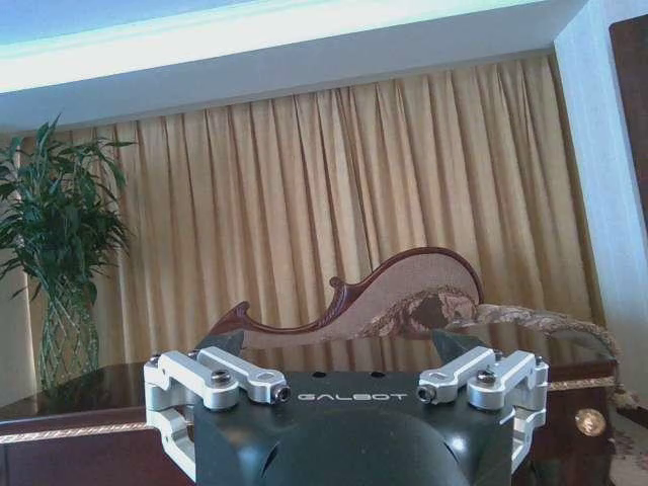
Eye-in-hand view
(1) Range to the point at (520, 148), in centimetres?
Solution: 281.3 cm
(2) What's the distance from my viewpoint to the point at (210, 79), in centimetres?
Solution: 244.8 cm
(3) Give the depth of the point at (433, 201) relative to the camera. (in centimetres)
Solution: 283.9 cm
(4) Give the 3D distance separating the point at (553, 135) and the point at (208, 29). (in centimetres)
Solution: 239.2 cm
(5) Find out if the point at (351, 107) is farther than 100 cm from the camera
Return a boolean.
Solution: true
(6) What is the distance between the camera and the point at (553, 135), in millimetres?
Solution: 2789 mm
